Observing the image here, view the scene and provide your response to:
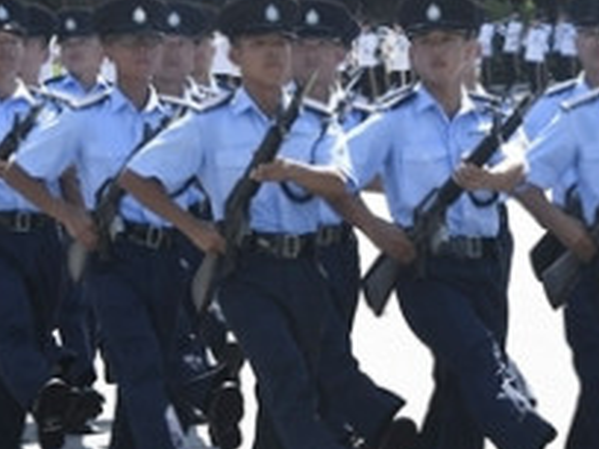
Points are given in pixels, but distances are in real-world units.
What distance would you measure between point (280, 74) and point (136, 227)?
1.12 metres

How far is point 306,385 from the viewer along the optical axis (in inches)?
347

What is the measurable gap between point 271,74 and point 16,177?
4.57ft

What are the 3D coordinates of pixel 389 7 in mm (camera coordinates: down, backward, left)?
(-4652, -58732, -1919)

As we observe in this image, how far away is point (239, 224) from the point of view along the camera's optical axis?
890 centimetres

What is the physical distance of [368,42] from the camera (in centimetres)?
4719

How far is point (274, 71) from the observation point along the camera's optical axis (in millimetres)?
9131

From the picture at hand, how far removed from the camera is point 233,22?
29.7 ft

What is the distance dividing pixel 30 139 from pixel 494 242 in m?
1.96

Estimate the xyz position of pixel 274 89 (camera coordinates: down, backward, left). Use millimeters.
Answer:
(-454, -9232, 83)

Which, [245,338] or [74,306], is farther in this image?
[74,306]

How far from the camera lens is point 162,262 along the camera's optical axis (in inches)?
397

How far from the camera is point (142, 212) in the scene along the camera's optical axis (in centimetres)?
1000

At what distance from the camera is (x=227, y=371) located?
11963 millimetres

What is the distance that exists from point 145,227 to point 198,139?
2.73ft

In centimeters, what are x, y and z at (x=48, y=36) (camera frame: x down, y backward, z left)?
(-95, -1395, 127)

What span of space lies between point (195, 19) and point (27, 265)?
48.9 inches

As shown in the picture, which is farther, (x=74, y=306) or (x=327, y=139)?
(x=74, y=306)

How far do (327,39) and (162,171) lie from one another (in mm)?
896

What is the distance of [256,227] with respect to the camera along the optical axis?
29.5ft
